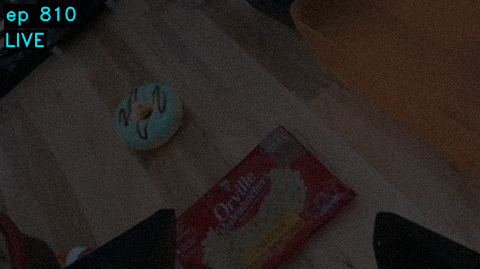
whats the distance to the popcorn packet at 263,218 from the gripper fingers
approx. 0.265 metres
